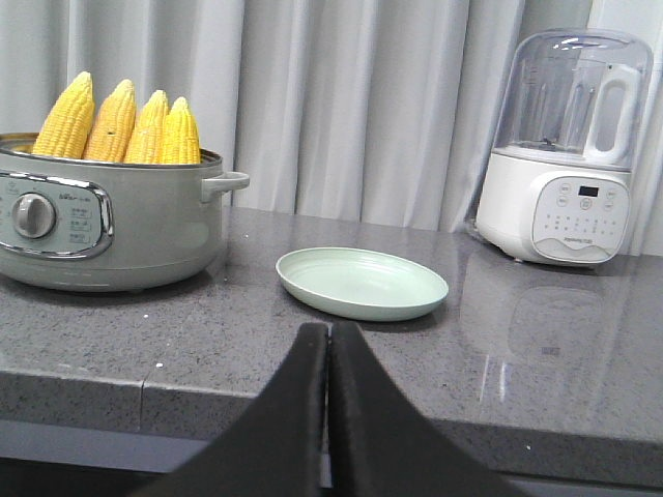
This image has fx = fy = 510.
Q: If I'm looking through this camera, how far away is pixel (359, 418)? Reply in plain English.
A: Along the camera's viewing axis, pixel (359, 418) is 7.9 centimeters out.
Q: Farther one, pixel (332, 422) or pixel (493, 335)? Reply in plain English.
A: Comparing pixel (493, 335) and pixel (332, 422), the more distant object is pixel (493, 335).
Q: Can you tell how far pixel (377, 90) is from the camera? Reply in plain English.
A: Pixel (377, 90) sits 95.1 centimeters from the camera.
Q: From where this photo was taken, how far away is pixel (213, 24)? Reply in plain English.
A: Pixel (213, 24) lies at roughly 91.2 centimeters from the camera.
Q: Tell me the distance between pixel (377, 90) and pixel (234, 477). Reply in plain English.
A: A straight line from pixel (377, 90) to pixel (234, 477) would be 94.0 centimeters long.
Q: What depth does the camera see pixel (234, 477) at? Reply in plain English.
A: The image puts pixel (234, 477) at a depth of 6.1 centimeters.
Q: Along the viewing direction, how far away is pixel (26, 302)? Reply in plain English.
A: The camera is separated from pixel (26, 302) by 48.1 centimeters.
